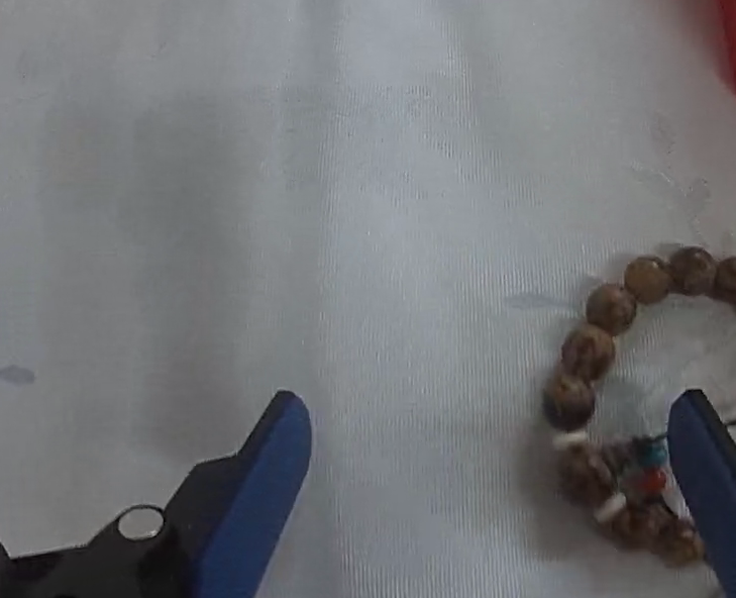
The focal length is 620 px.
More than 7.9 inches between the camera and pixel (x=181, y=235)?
No
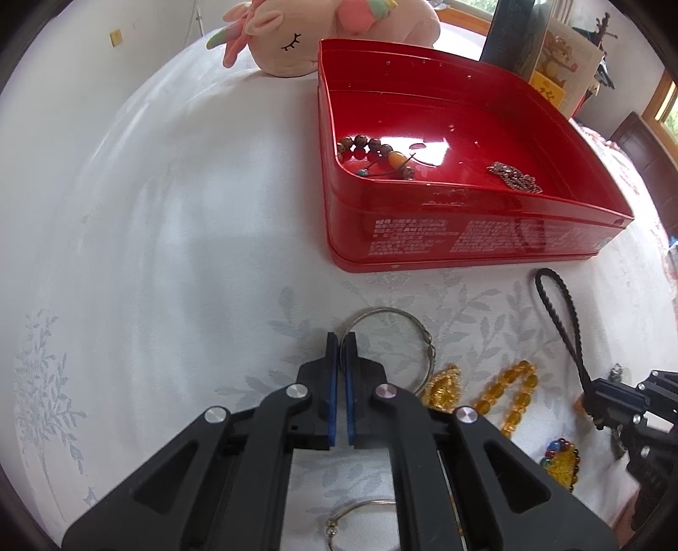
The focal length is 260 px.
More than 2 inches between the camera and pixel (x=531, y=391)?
Yes
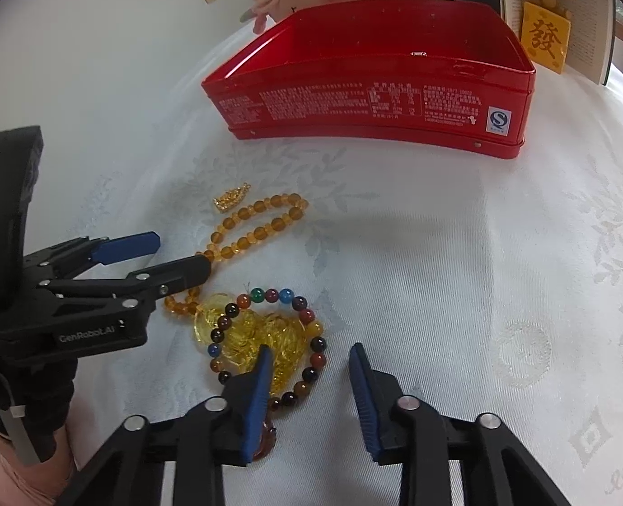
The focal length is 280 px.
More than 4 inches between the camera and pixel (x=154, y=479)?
No
